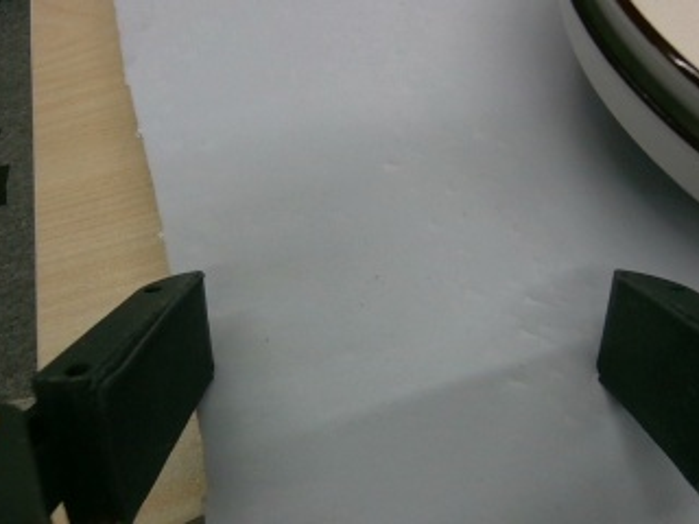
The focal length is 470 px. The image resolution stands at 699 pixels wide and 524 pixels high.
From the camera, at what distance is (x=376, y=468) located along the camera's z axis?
9.1 centimetres

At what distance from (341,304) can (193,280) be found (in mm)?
33

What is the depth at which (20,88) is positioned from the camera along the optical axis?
3.163 ft

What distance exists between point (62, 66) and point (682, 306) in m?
0.192

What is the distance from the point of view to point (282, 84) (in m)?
0.132

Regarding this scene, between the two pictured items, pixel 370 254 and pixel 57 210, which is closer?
pixel 370 254

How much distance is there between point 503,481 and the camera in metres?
0.089

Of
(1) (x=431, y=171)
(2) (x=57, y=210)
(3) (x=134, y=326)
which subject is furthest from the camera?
(2) (x=57, y=210)

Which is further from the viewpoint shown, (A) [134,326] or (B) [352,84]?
(B) [352,84]

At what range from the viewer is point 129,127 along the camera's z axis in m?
0.151

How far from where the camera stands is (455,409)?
95mm

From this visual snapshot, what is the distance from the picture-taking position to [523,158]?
118 mm

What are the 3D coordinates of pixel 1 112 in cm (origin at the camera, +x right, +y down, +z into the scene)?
(-68.1, -29.3, 93.9)

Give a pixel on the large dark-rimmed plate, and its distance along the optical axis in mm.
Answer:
(691, 140), 80 mm

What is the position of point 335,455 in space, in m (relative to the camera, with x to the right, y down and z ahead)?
(-0.003, 0.038, 0.093)

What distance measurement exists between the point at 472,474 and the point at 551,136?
85 mm

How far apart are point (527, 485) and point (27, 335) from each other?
0.849 m

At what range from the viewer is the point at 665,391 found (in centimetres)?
7.0
